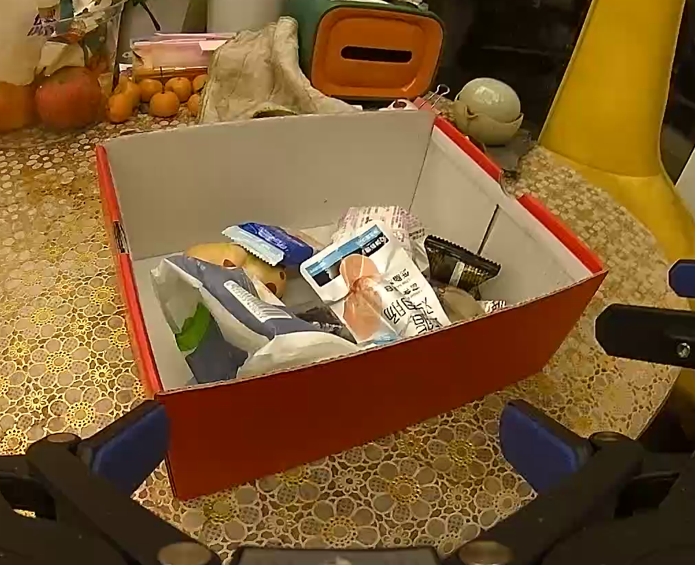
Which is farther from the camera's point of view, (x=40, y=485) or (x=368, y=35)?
(x=368, y=35)

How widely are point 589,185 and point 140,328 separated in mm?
628

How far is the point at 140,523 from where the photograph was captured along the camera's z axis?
65 mm

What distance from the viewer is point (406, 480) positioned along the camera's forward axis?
29.5 cm

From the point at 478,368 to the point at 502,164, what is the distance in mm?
376

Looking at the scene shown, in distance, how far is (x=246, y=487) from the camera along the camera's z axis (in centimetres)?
27.2

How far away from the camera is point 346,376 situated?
0.747 ft

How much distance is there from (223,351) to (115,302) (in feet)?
0.495

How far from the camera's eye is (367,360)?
0.741ft

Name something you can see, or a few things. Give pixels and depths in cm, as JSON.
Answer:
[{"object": "red box", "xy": [340, 409], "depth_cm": 25.3}, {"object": "snack packets", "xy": [375, 292], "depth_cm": 33.0}, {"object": "crumpled cloth", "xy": [266, 73], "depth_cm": 60.9}]

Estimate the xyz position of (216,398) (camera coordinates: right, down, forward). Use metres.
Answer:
(-0.052, 0.046, 0.197)

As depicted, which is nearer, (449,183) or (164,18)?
(449,183)

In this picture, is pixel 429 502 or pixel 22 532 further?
pixel 429 502

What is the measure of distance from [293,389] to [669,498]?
0.552 ft

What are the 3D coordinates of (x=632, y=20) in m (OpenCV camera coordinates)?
(0.396, -0.361, 0.563)

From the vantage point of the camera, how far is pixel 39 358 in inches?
11.93

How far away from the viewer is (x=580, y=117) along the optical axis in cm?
66.8

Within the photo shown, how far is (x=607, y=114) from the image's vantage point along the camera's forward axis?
63.7 cm
